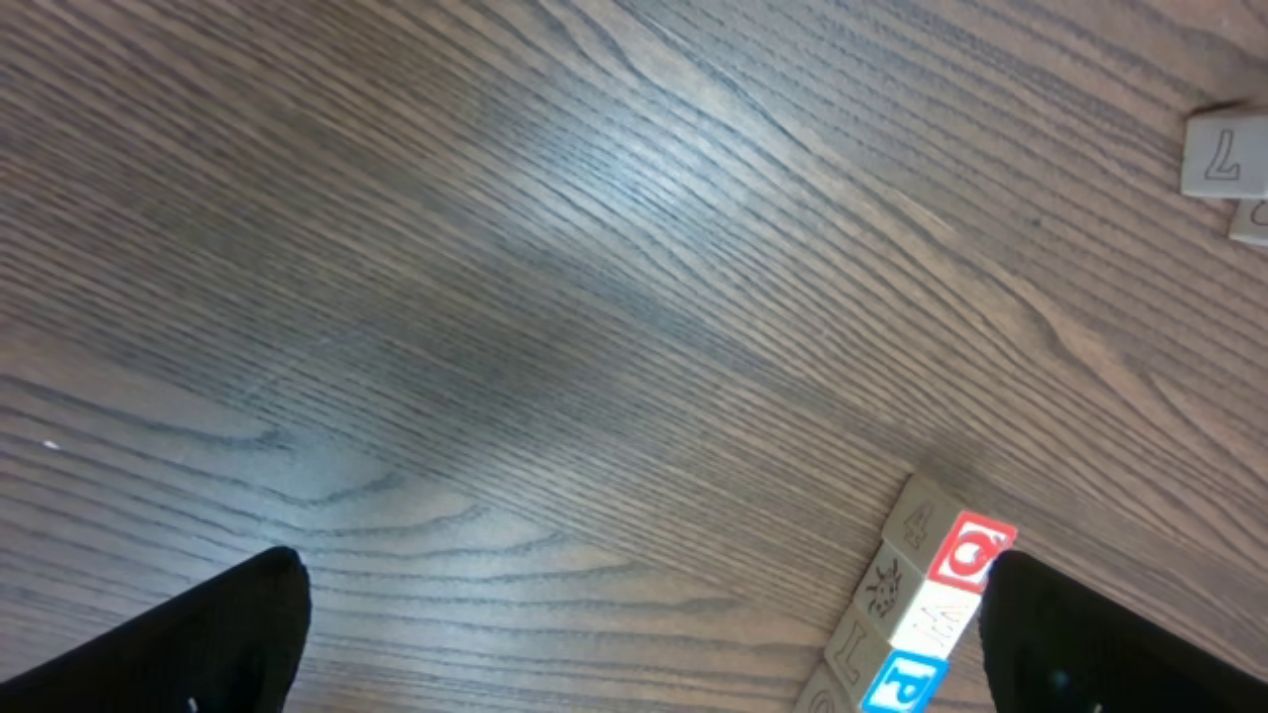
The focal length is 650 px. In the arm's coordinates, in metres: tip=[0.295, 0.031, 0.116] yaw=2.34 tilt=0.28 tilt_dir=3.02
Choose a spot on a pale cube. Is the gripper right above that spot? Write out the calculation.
Pale cube: pixel (1227, 153)
Spot straight below the gripper: (550, 355)
Offset right in the image ≈ 0.242 m
Offset up in the image ≈ 0.068 m
Image right, in the arm's axes = (cos(yaw), sin(yaw)) = (cos(2.34), sin(2.34)) = (-0.696, 0.718)
Image up, in the arm's axes = (-sin(yaw), cos(yaw)) = (-0.718, -0.696)
Move = offset right × image right + offset up × image up = 0.242 × (-0.696, 0.718) + 0.068 × (-0.718, -0.696) = (-0.217, 0.126) m
Target = tip + move = (0.295, 0.031) + (-0.217, 0.126) = (0.078, 0.157) m
Length of the move = √((-0.217)² + 0.126²) = 0.251 m
Lined up (within 0.02 m)? 0.251 ≥ 0.02, so no
